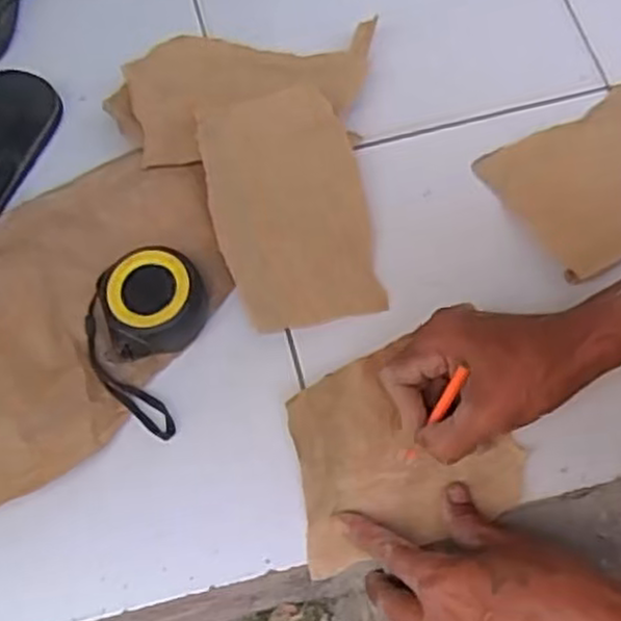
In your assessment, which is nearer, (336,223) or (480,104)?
(336,223)

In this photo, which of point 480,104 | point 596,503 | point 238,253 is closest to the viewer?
point 596,503

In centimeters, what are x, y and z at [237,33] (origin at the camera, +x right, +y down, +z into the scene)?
(-6.7, -24.8, 72.5)

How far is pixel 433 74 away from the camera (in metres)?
0.653

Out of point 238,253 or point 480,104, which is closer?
point 238,253

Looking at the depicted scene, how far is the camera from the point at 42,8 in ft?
2.173

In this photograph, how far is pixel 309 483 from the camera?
502 mm

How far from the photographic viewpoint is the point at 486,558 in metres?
0.423

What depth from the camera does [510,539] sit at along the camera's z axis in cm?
44.8

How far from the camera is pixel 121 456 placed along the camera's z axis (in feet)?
1.669

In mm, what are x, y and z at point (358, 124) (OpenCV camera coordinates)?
(37, -144, 623)

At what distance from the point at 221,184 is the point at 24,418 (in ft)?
0.701

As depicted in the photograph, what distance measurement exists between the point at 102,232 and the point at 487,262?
0.936 feet

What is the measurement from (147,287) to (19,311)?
95 mm

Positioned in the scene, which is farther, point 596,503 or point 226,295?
point 226,295

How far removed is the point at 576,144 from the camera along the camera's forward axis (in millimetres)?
600

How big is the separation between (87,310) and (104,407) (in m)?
0.074

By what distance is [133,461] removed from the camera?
50.9 cm

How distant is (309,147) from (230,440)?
9.03 inches

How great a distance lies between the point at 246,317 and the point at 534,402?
8.17 inches

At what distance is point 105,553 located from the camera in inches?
19.12

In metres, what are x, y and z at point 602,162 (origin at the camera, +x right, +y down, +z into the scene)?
(0.219, -0.109, 0.594)

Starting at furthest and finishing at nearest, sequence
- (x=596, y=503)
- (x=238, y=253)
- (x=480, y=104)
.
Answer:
(x=480, y=104), (x=238, y=253), (x=596, y=503)
